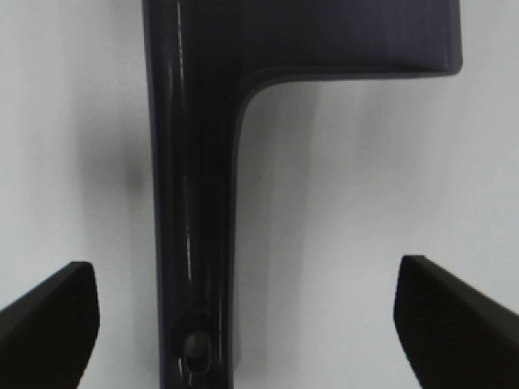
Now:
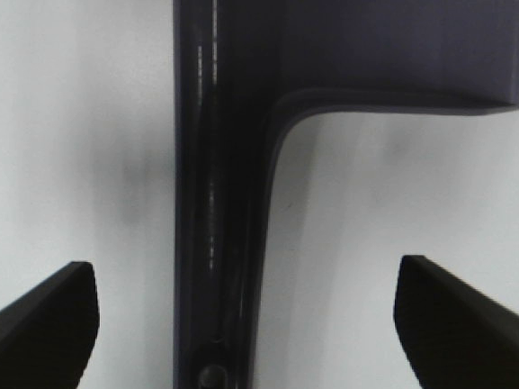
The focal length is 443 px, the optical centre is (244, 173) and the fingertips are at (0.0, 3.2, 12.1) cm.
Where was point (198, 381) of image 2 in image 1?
[184, 348]
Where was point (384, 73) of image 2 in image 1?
[334, 51]
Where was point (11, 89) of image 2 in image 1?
[10, 88]
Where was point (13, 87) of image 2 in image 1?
[12, 86]
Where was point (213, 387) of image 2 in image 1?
[199, 357]
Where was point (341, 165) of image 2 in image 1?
[302, 138]
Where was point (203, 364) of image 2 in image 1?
[188, 331]
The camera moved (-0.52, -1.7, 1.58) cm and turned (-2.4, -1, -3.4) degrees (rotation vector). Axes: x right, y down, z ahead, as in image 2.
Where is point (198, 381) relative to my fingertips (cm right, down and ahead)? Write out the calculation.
Match in image 1: (184, 348)
Lens distortion: small
Corrected for the turn = (184, 348) rotated by (2.4, 1, 3.4) degrees = (183, 323)
Parallax in y = 323 - 381 = -58 px
Pixels from centre = 323 - 173 = 150 px
Depth = (focal length * move down - pixels from centre * move ahead) / parallax = (443 * (-1.7) - 150 * 1.58) / (-58) = (-753.1 - 237) / (-58) = -990.1 / (-58) = 17.1 cm
Right of the camera = (x - centre x) * depth / focal length = (198 - 244) * 17.1 / 443 = -1.8 cm
Down from the camera = (y - centre y) * depth / focal length = (381 - 173) * 17.1 / 443 = 8.0 cm
From the fingertips = (right, down, depth) - fingertips = (-1.8, 8.0, 17.1) - (0.0, 3.2, 12.1) = (-1.8, 4.8, 5.0) cm
If I closed now, would that point be between the fingertips? no
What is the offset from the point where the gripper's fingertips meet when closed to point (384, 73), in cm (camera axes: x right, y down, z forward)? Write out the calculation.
Match in image 1: (334, 51)
Lens distortion: small
Corrected for the turn = (334, 51) rotated by (2.4, 1, 3.4) degrees = (351, 36)
Parallax in y = 36 - 73 = -37 px
Pixels from centre = 36 - 173 = -137 px
Depth = (focal length * move down - pixels from centre * move ahead) / parallax = (443 * (-1.7) - (-137) * 1.58) / (-37) = (-753.1 - (-216.46)) / (-37) = -536.64 / (-37) = 14.5 cm
Right of the camera = (x - centre x) * depth / focal length = (384 - 244) * 14.5 / 443 = 4.6 cm
Down from the camera = (y - centre y) * depth / focal length = (73 - 173) * 14.5 / 443 = -3.3 cm
From the fingertips = (right, down, depth) - fingertips = (4.6, -3.3, 14.5) - (0.0, 3.2, 12.1) = (4.6, -6.5, 2.4) cm
If I closed now, would that point be between the fingertips? no
